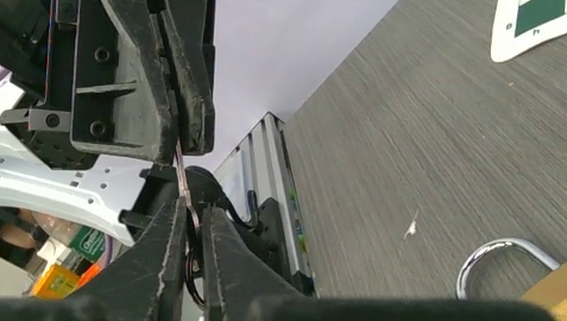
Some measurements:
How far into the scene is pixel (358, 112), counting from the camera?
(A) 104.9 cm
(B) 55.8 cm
(B)
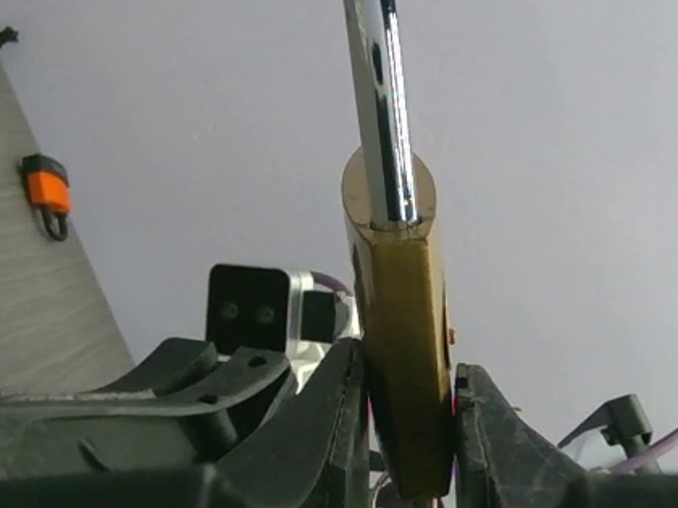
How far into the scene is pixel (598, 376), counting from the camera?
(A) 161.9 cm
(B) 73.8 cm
(B)
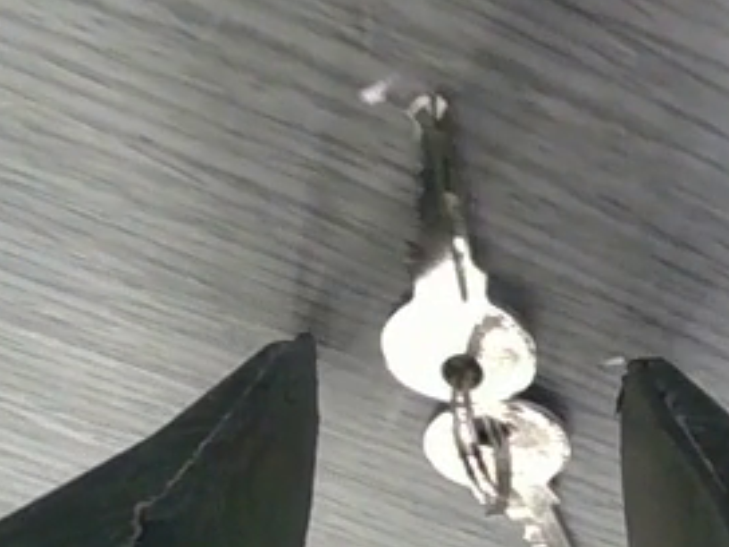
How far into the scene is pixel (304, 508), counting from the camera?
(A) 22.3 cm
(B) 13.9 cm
(B)
